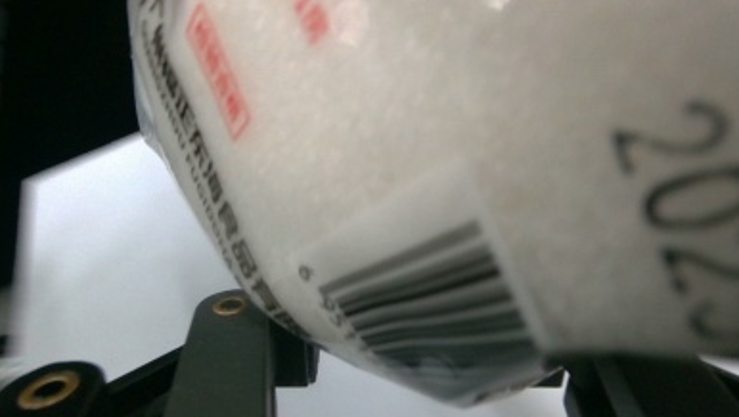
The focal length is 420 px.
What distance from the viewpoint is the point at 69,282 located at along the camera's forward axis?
8.98 inches

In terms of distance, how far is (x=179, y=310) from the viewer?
19.9 centimetres

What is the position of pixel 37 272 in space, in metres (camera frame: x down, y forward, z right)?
(0.037, 0.239, -0.193)

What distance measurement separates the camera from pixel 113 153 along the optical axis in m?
0.319

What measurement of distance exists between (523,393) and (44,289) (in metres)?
0.249

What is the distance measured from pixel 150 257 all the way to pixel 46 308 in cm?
5.7

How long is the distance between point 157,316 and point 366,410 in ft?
0.377

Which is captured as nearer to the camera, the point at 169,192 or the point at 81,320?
the point at 81,320

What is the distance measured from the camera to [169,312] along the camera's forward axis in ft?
0.654

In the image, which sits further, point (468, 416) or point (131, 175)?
point (131, 175)

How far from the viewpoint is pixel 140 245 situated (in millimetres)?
239

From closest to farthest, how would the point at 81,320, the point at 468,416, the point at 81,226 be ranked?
the point at 468,416 < the point at 81,320 < the point at 81,226

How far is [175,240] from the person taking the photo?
0.237m

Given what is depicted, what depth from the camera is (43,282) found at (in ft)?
0.762

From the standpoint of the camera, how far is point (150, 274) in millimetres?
221

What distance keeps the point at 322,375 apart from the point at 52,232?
8.52 inches

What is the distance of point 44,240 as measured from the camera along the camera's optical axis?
260mm

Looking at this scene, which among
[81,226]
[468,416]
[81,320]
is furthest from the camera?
[81,226]

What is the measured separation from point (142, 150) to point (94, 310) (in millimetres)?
146

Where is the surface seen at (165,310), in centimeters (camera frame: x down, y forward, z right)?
(5.0, 20.1, -9.9)

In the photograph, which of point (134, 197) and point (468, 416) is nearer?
point (468, 416)

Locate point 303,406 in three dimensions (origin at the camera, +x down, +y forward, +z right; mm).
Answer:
(75, 155, -25)
